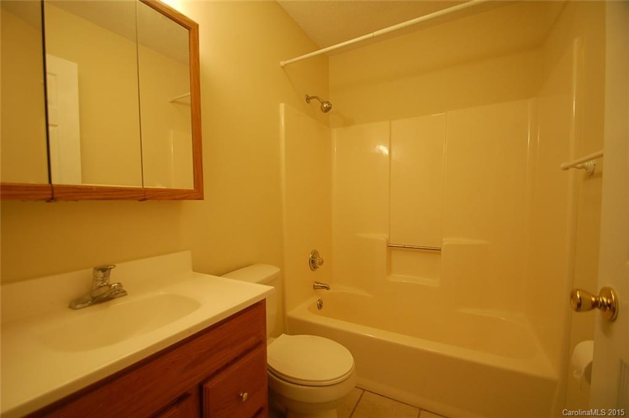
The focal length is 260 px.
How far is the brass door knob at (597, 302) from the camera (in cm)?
53.0
